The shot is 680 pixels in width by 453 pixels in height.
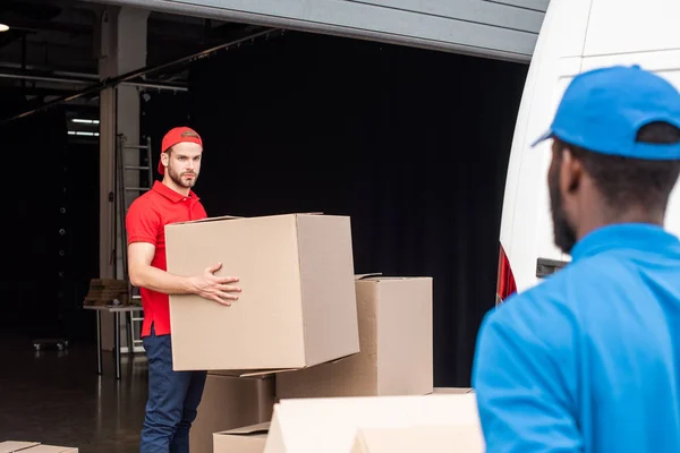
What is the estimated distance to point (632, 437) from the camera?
0.87m

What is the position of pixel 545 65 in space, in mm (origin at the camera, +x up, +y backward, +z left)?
(447, -2646, -569)

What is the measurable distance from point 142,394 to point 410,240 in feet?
8.39

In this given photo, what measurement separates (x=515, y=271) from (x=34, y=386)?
21.8ft

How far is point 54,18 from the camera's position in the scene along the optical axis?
12.3 m

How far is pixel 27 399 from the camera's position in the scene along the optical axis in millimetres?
7594

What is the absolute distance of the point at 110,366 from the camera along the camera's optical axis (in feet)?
31.6

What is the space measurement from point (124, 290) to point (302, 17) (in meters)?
5.42

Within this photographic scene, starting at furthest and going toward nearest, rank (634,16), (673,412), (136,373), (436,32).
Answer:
1. (136,373)
2. (436,32)
3. (634,16)
4. (673,412)

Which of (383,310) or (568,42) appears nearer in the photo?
(568,42)

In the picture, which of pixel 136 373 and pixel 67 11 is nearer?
pixel 136 373

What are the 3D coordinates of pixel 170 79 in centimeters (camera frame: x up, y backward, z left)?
(179, -1165, 206)

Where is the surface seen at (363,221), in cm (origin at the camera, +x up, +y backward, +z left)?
(4, -757, -18)

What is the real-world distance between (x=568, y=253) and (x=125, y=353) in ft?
31.5

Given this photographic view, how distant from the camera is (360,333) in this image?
11.4ft

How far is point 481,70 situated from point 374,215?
1.58 meters

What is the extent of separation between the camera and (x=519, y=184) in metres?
2.65

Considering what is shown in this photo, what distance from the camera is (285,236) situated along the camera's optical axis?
118 inches

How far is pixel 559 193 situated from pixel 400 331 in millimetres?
2667

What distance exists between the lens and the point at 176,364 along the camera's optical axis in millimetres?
3234

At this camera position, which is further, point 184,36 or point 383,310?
point 184,36

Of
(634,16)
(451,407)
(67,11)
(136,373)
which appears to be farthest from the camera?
(67,11)

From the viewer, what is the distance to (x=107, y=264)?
10.8 meters
